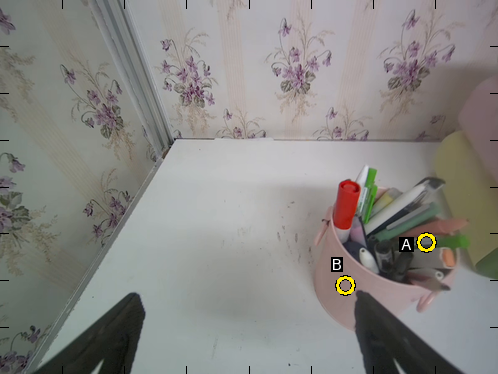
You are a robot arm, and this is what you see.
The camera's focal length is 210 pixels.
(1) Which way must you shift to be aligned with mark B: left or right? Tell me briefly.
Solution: For mark B, it's right.
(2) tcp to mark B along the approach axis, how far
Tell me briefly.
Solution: Still 64 millimetres.
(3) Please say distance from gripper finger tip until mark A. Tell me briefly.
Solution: Roughly 154 millimetres.
